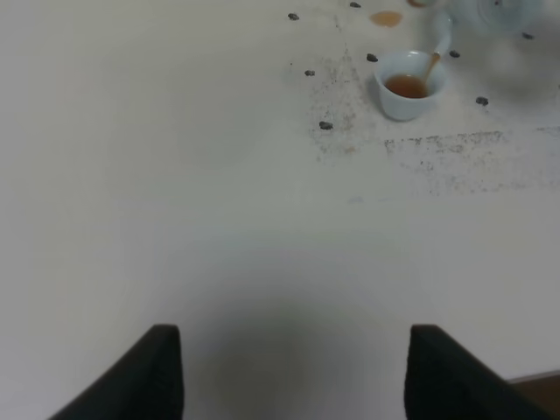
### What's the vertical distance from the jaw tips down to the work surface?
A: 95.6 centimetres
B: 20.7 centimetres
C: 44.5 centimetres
B

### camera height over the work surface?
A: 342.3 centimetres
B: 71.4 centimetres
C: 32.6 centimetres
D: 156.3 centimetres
C

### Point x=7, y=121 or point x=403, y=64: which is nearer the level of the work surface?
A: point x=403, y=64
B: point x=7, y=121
B

